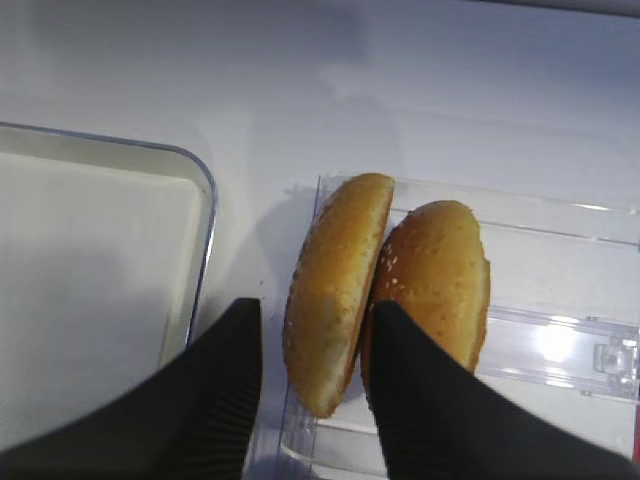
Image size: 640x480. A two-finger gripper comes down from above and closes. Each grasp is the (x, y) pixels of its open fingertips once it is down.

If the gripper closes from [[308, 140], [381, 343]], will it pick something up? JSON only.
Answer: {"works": false, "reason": "slips"}

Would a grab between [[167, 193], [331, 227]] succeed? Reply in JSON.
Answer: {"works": false, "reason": "finger_hits_object"}

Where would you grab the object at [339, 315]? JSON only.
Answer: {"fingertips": [[270, 268], [395, 300]]}

